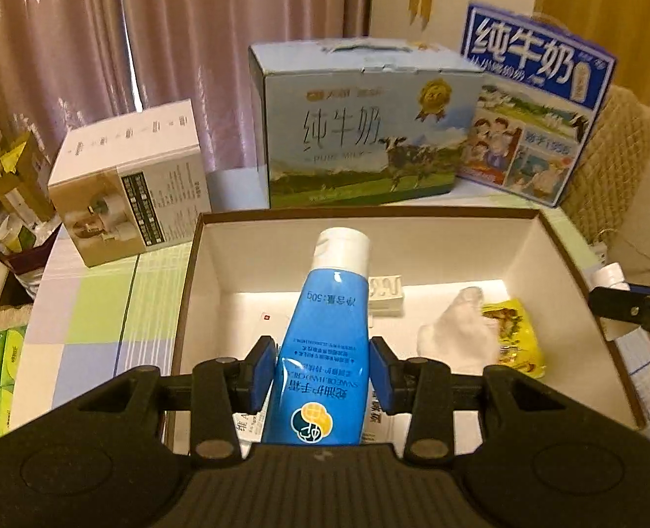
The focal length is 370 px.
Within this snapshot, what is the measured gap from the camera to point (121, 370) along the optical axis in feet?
1.059

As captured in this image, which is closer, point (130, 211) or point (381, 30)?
point (130, 211)

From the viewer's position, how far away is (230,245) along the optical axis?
33.7 centimetres

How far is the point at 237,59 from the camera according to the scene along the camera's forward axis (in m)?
1.149

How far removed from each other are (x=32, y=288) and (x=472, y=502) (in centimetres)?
111.6

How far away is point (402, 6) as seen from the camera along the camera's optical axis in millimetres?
822

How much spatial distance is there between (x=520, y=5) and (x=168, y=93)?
116.7 cm

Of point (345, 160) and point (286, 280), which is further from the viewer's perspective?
point (345, 160)

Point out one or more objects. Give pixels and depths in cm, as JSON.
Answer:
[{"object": "blue hand-cream tube", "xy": [327, 331], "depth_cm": 14.7}, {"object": "crumpled white tissue", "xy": [456, 331], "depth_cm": 31.5}, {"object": "yellow sachet", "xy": [514, 336], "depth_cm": 34.6}, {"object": "open brown box", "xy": [555, 279], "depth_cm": 31.5}, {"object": "white appliance box", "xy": [131, 184], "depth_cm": 34.8}]

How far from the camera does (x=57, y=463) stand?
0.046 m

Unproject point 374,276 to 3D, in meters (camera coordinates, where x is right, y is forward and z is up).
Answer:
(0.052, 0.388, -0.014)

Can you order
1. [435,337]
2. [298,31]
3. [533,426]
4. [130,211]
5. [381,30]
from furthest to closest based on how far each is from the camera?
[298,31]
[381,30]
[130,211]
[435,337]
[533,426]

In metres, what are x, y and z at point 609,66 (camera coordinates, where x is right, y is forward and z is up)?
(0.393, 0.331, 0.268)

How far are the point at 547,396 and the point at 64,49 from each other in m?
1.510

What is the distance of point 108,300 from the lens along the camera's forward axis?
1.231ft

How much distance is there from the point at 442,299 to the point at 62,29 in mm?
1425

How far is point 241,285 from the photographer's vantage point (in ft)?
1.255

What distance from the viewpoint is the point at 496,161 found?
0.516m
